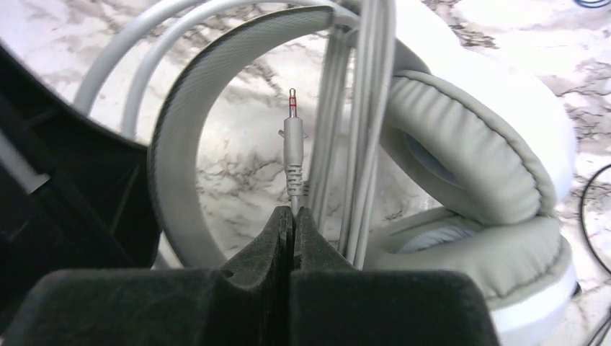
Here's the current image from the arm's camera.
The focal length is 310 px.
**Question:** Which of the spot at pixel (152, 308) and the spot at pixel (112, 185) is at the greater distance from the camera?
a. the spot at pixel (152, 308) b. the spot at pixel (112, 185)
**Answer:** b

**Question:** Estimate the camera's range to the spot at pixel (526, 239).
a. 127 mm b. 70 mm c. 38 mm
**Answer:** a

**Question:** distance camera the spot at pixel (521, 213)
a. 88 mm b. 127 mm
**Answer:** b

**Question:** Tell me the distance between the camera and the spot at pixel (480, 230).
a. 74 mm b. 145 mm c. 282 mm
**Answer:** b

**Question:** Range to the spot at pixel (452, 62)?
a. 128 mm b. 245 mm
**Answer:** a

